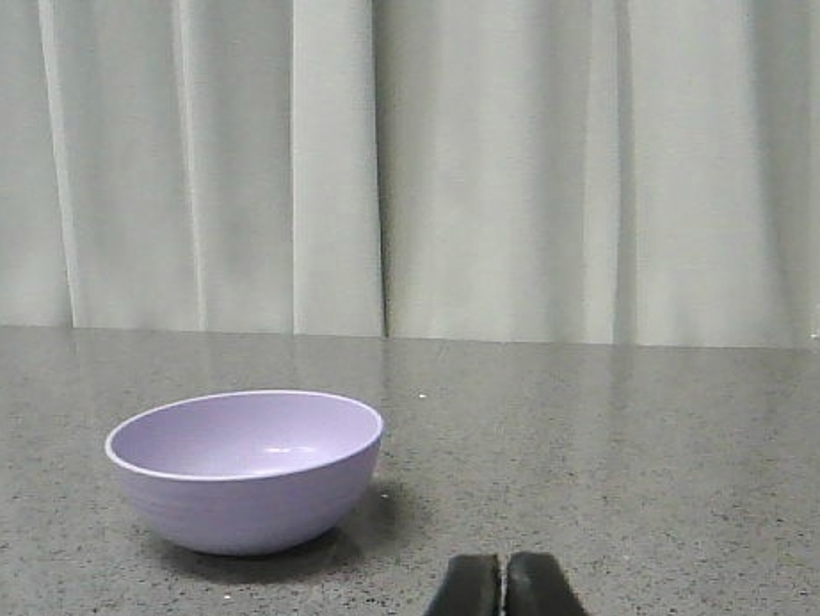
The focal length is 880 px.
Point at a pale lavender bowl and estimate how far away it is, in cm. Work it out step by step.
Pixel: (219, 479)
Endpoints: (124, 487), (375, 459)
Size in the image = sqrt((375 - 124)^2 + (487 - 459)^2) = 253 px
Physical size: about 11.4 cm
Depth = focal length * physical size / size in the image = 880 * 11.4 / 253 = 39.7 cm
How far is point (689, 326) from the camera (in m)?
0.91
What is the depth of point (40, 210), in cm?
90.4
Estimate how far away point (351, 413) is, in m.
0.49
